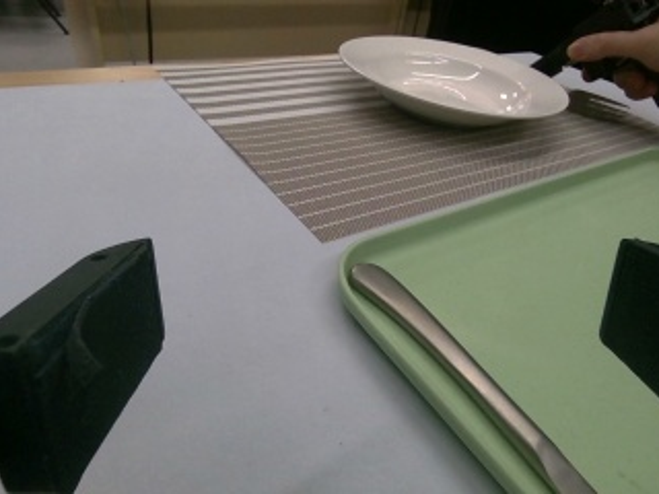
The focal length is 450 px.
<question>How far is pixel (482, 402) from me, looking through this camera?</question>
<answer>6.5 inches</answer>
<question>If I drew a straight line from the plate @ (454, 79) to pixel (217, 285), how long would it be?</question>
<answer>15.0 inches</answer>
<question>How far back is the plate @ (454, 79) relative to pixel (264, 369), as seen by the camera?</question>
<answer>11.8 inches</answer>
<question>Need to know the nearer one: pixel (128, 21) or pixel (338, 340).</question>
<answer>pixel (338, 340)</answer>
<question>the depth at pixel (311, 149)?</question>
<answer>12.9 inches</answer>
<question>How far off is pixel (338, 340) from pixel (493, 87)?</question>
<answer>14.7 inches</answer>
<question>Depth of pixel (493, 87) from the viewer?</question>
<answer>18.0 inches</answer>
